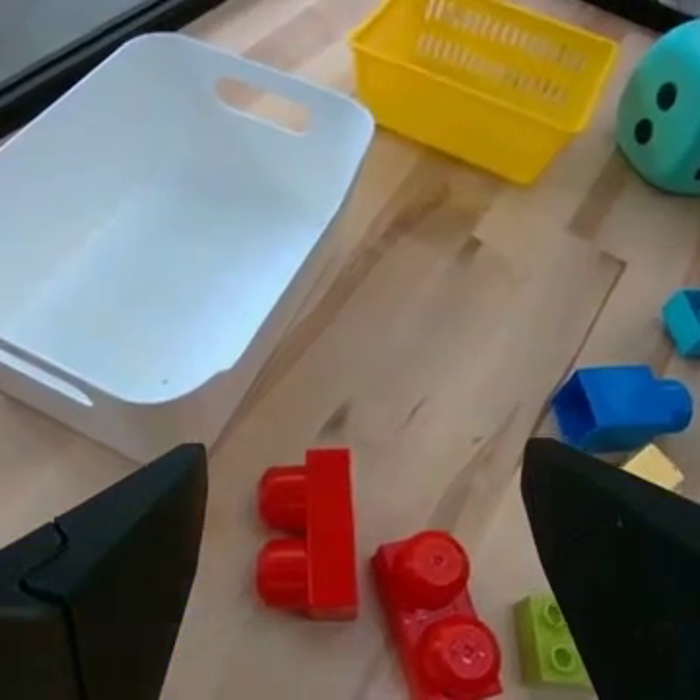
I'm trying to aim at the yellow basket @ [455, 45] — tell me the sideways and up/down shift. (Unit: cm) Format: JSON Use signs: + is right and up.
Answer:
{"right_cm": 9.6, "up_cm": 11.3}
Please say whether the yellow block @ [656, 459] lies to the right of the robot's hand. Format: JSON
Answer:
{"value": true}
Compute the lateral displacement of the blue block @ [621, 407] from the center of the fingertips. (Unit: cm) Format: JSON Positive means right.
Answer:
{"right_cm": 13.3}
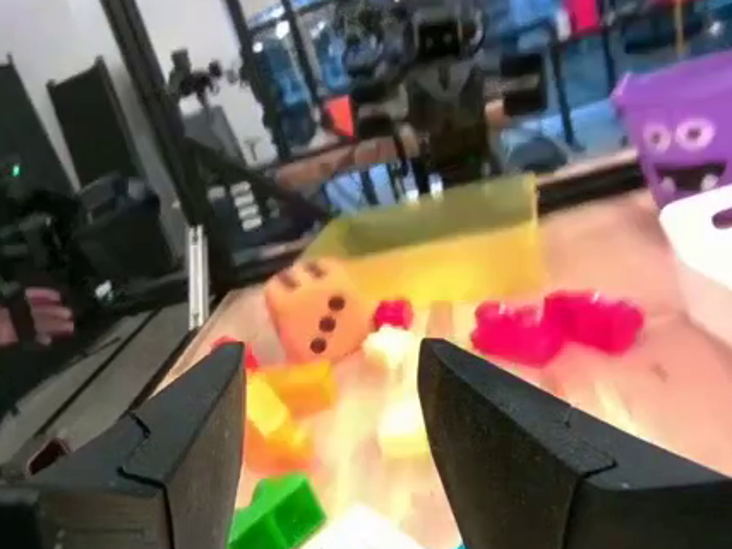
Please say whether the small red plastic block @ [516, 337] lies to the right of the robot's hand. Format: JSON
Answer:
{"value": true}
